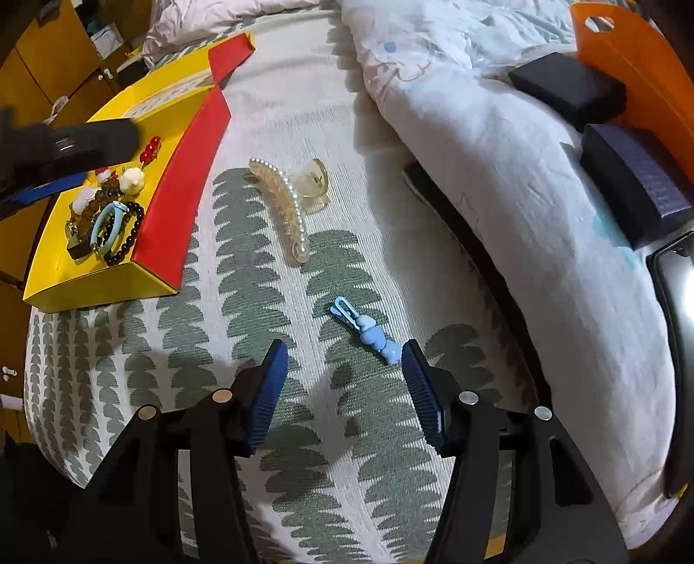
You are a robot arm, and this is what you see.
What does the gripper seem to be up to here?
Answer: It seems to be picking up or putting down small hair accessories, perhaps sorting them into a box.
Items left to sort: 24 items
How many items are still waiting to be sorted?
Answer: There are 24 items left to sort.
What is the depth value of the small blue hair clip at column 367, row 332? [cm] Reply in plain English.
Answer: 16 cm.
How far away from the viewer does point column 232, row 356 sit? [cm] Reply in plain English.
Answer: Close to 17 cm.
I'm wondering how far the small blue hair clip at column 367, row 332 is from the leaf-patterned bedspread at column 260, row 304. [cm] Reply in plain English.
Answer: 8 cm
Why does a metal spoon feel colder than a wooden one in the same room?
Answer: Metal conducts heat away from your hand faster than wood does, so it feels colder even at the same temperature.
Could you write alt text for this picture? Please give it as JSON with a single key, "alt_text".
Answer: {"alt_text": "A black robotic gripper above a patterned cloth with hair accessories on it, beside an open box of trinkets."}
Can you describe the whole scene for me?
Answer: A black two-fingered gripper reaches over a pale cloth with a dark green-grey leafy pattern, where a small blue clip and a pearl-trimmed claw clip are lying. On the left is an open yellow and red box holding hair ties and other trinkets. On the right are a rumpled white cover, some dark boxes and something orange.
